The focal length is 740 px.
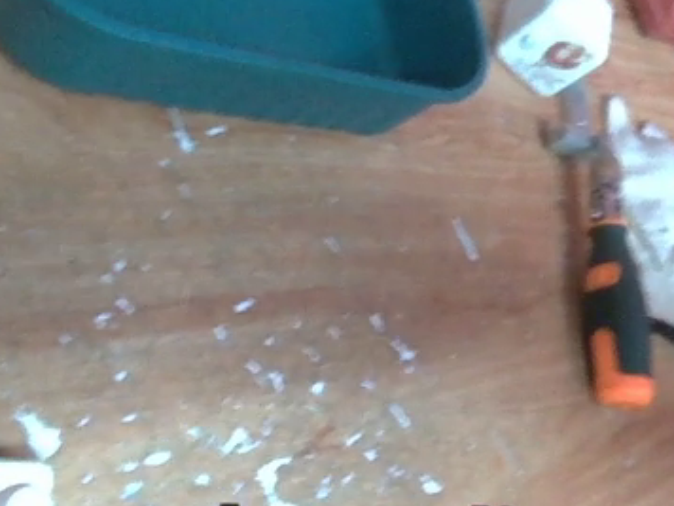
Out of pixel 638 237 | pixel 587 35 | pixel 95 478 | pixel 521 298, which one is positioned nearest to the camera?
pixel 95 478

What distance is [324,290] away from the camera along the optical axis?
1.150ft

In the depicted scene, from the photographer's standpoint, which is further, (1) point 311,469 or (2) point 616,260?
(2) point 616,260

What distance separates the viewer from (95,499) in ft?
0.847

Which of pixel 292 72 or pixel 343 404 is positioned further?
pixel 343 404

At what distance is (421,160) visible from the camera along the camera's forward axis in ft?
1.395

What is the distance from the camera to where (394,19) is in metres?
0.431

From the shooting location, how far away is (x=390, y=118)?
1.230 feet

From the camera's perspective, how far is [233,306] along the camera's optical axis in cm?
32.0

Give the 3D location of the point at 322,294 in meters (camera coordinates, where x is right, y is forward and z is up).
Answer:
(-0.007, 0.350, -0.020)

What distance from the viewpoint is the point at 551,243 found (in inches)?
18.58

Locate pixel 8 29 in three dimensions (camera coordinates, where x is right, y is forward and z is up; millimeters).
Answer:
(-123, 281, 84)

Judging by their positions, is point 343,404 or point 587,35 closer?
point 343,404

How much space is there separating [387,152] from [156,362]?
7.26 inches

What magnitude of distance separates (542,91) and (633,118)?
12.5 centimetres

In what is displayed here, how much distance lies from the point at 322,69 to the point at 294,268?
0.300 ft

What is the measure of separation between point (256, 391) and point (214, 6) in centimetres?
19.1

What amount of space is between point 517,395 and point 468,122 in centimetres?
17.2

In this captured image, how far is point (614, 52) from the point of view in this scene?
61.9cm

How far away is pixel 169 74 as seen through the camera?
296 millimetres

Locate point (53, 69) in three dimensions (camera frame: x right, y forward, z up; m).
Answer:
(-0.110, 0.291, 0.071)

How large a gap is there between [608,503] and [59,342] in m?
0.316

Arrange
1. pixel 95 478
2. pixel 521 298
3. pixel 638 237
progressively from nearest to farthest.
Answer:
pixel 95 478
pixel 521 298
pixel 638 237
